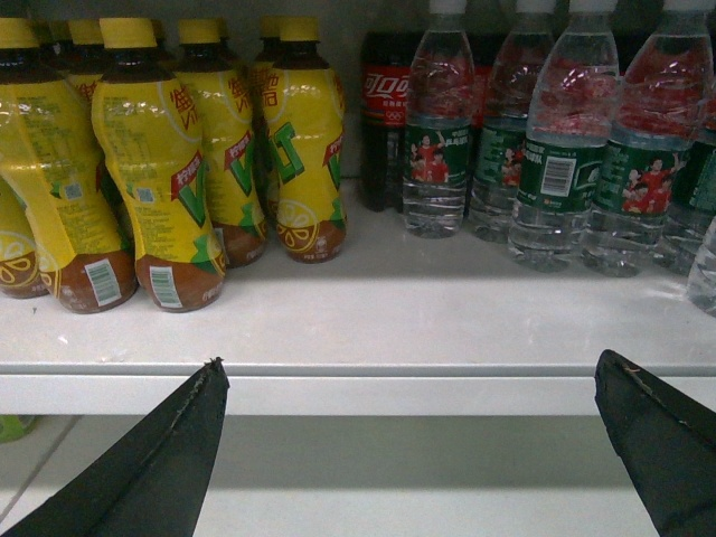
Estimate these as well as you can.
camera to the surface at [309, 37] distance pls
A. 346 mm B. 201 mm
A.
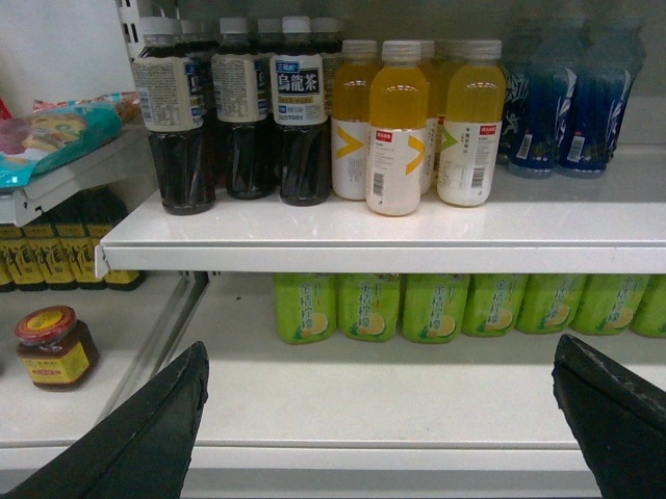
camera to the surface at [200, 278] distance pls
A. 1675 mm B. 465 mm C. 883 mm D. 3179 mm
C.
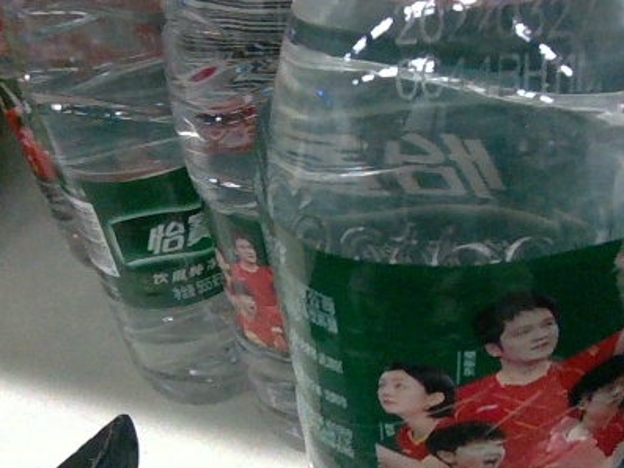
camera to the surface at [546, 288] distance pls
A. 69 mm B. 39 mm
A.
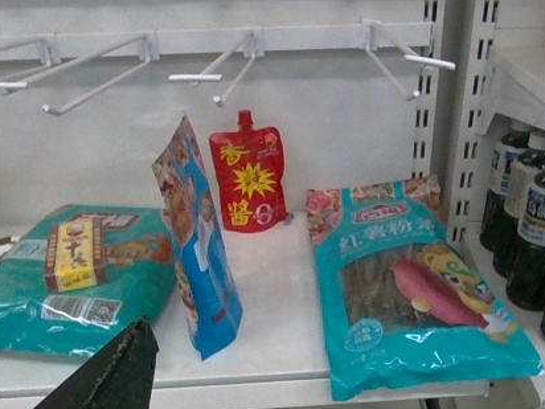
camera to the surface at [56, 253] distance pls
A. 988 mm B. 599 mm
B.
